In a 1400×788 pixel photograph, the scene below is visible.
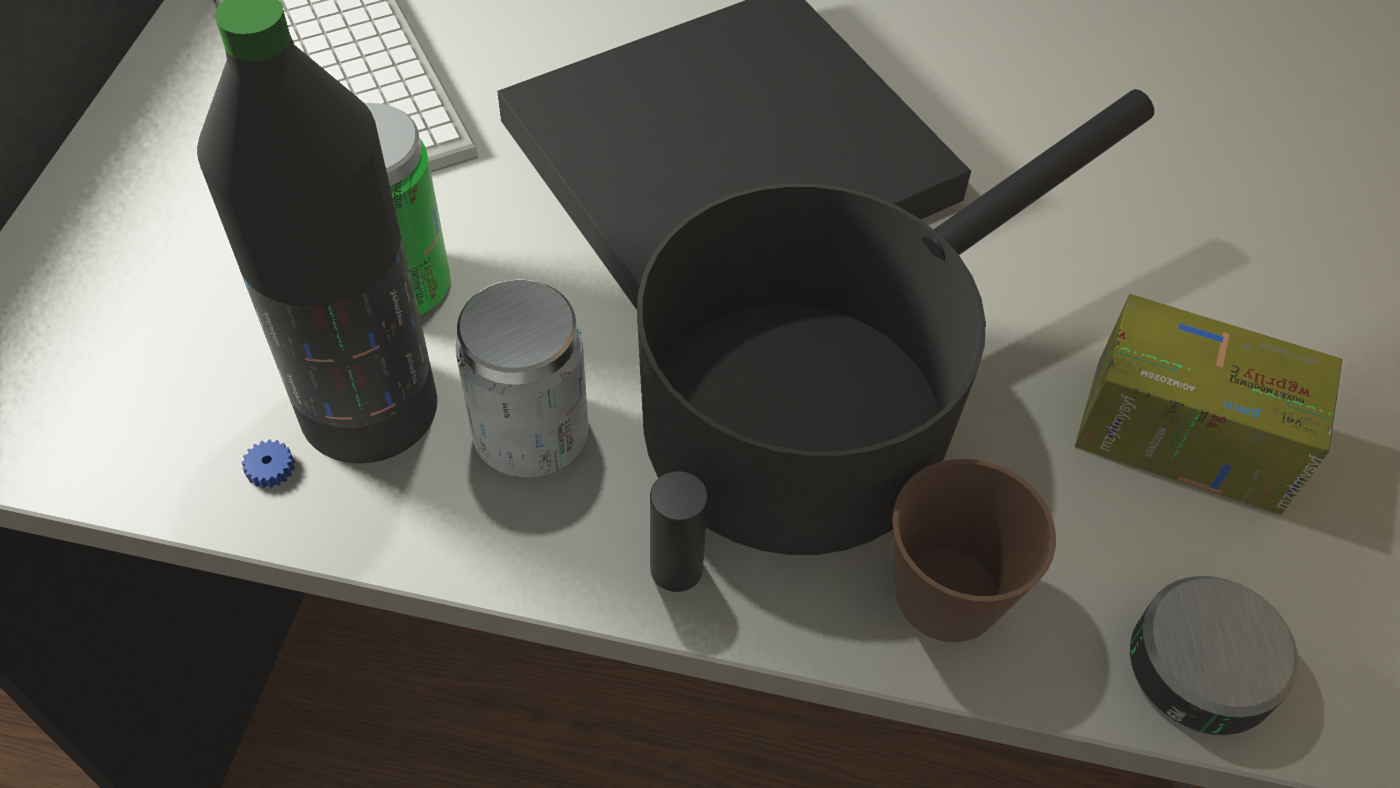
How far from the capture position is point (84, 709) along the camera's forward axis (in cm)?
117.1

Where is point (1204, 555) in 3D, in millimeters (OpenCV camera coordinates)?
(306, 98, 810)

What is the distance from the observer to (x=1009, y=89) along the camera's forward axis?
1048 millimetres

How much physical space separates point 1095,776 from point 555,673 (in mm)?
639

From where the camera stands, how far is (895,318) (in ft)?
2.878

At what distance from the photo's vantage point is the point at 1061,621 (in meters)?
0.782

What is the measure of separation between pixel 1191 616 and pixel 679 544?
0.290m

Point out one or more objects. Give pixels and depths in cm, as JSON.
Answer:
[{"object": "gear", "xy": [268, 463], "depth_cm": 81.8}, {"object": "jar", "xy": [523, 377], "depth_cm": 74.2}]

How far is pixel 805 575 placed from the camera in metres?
0.795

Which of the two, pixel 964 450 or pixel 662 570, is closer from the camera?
pixel 662 570

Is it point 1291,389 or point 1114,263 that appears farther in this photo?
point 1114,263

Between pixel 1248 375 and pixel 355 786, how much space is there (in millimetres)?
1105

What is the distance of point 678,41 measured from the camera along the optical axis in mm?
1021

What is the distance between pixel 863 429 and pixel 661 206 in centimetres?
21.2

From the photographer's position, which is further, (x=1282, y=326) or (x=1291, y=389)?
(x=1282, y=326)

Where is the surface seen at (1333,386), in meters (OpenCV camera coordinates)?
(0.378, -0.004, 0.795)

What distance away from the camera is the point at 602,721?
155.8cm

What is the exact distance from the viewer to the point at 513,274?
0.923 metres
